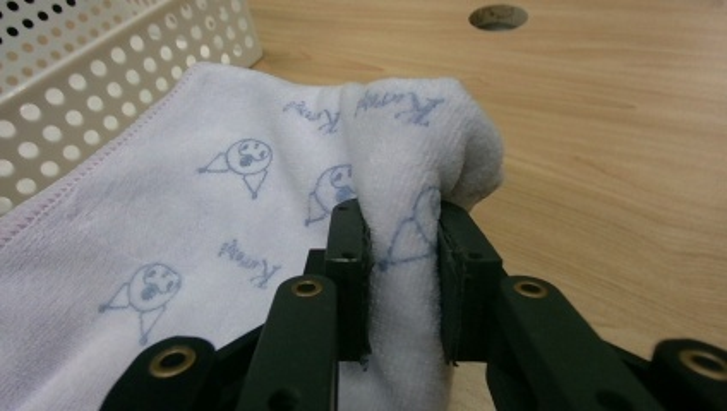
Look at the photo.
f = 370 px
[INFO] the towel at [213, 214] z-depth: 12 centimeters
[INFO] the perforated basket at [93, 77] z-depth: 22 centimeters
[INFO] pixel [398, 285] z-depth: 8 centimeters
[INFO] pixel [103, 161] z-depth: 14 centimeters
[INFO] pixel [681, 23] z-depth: 28 centimeters
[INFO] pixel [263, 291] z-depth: 10 centimeters
